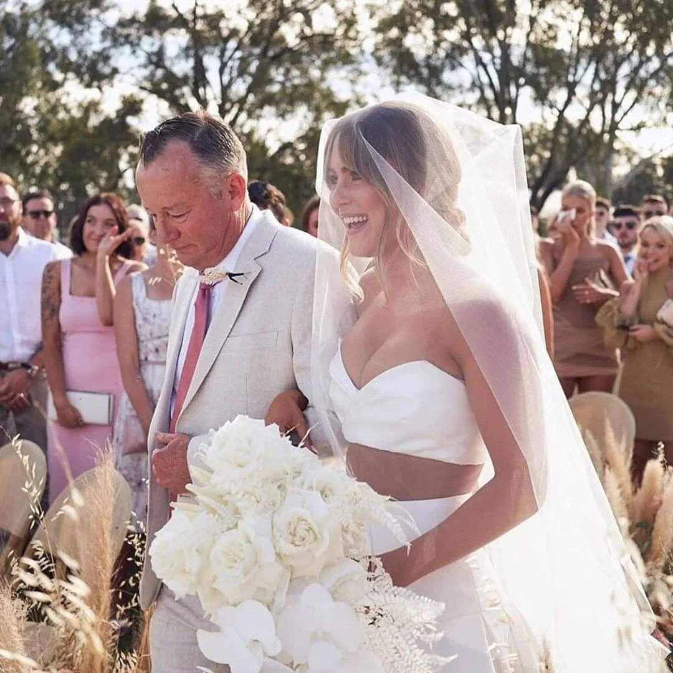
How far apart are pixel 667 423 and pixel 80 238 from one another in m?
3.72

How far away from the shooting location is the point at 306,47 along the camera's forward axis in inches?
1036

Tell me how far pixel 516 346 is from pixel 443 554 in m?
0.46

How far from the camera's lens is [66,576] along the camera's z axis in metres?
4.05

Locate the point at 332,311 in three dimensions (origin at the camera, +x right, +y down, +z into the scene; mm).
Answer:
(-11, -65, 2797)

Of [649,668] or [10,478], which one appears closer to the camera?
[649,668]

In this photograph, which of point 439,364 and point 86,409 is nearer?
point 439,364

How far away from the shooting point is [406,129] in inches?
95.2

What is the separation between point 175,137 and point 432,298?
2.98ft

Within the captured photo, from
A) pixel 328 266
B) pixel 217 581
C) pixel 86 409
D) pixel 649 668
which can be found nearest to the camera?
pixel 217 581

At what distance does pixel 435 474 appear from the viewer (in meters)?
2.39

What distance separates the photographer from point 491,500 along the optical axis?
2.22 meters

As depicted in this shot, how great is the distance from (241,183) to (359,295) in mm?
475

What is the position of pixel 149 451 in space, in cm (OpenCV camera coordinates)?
(-53, 33, 306)

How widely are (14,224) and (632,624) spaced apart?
18.2 ft

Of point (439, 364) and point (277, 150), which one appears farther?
point (277, 150)

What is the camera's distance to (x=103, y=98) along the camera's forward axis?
25.5m

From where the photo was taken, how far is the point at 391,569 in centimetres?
223

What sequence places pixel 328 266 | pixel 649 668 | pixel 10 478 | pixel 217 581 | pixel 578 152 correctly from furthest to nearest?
pixel 578 152 → pixel 10 478 → pixel 328 266 → pixel 649 668 → pixel 217 581

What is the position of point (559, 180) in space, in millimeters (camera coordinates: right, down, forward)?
(5172, -3624, 25031)

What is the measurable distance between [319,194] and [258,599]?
121 cm

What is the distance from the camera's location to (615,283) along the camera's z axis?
788 centimetres

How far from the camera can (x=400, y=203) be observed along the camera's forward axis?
240 centimetres
